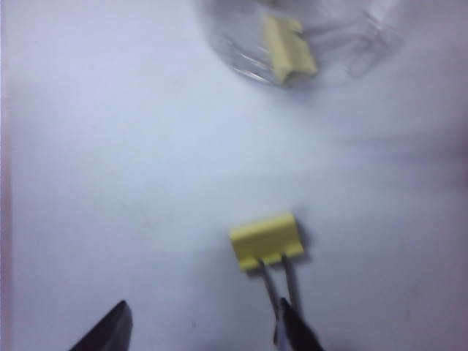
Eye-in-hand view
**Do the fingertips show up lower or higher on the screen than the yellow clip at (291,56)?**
Lower.

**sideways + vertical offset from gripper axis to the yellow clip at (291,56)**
Right 0.03 m, then up 0.05 m.

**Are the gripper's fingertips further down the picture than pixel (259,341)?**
No.

